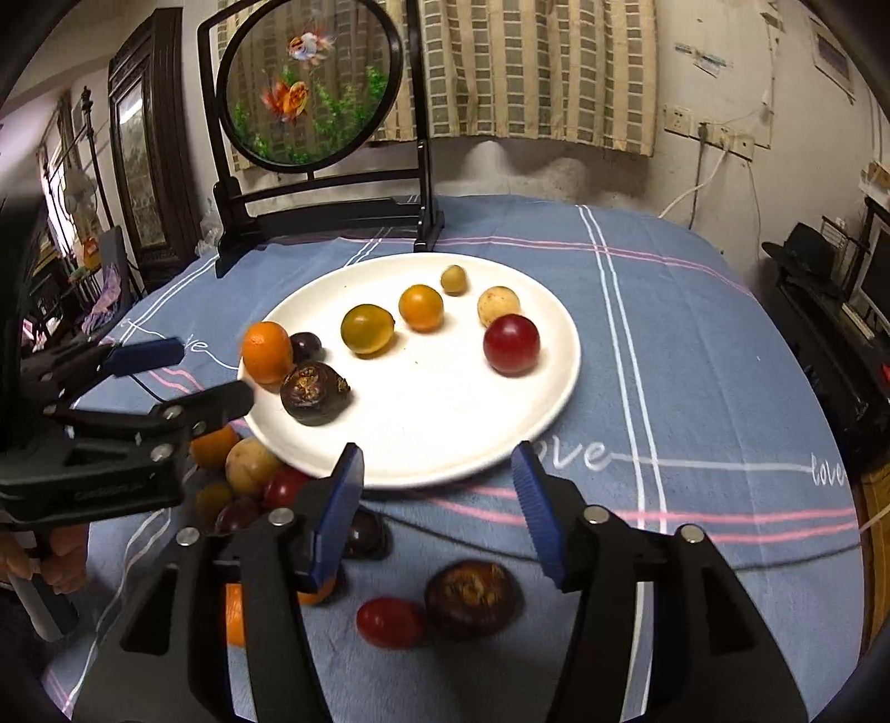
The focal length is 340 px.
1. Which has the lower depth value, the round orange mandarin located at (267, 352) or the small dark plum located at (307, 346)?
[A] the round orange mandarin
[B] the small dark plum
[A]
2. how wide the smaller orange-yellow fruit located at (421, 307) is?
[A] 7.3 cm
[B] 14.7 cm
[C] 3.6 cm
[C]
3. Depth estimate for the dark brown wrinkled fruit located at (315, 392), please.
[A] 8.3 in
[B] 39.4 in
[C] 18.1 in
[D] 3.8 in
[A]
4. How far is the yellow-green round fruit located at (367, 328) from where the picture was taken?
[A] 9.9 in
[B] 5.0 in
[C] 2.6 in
[A]
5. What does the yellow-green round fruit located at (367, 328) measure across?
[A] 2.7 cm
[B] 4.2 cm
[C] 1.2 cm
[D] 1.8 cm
[B]
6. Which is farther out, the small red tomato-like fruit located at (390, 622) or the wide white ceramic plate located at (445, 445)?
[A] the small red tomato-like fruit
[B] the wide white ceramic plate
[B]
